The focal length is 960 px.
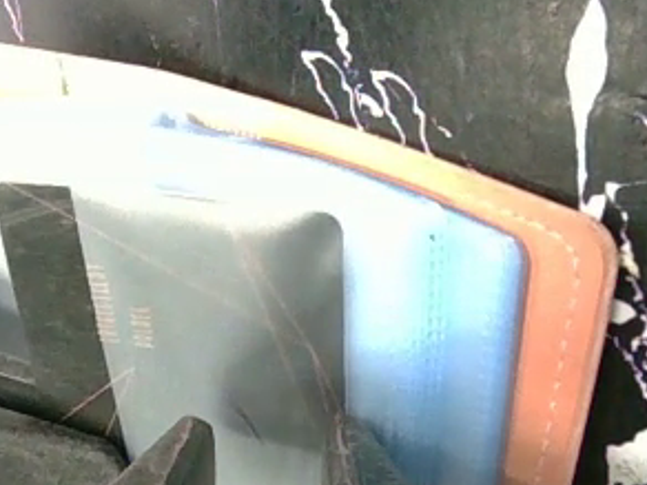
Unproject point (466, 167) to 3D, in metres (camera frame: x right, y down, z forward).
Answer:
(0.018, -0.009, 0.123)

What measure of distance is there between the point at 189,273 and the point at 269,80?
0.102 ft

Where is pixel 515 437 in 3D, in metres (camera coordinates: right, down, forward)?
(0.025, 0.026, 0.125)

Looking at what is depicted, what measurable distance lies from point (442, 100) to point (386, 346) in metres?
0.034

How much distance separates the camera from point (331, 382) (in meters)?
0.142

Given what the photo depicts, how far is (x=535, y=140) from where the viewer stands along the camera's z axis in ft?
0.373

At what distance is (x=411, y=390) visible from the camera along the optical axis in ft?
0.433

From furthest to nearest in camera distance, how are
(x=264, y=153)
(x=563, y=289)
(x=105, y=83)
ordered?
(x=105, y=83)
(x=264, y=153)
(x=563, y=289)

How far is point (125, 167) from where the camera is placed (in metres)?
0.144

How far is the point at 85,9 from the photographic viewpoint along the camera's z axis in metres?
0.174

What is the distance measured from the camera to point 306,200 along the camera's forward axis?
131mm

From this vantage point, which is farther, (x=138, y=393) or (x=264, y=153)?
(x=138, y=393)

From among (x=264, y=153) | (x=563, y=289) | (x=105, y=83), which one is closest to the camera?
(x=563, y=289)

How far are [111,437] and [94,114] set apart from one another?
57 millimetres

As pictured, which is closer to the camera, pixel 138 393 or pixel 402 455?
pixel 402 455

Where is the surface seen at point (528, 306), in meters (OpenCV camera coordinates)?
(0.025, 0.008, 0.117)

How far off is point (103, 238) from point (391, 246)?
0.161 feet

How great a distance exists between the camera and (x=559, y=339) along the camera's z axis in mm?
115

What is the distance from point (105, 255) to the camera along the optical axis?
15.0 centimetres

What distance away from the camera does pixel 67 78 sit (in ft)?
0.539

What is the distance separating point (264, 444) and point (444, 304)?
48mm

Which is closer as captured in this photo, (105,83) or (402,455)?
(402,455)

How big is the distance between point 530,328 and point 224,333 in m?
0.051
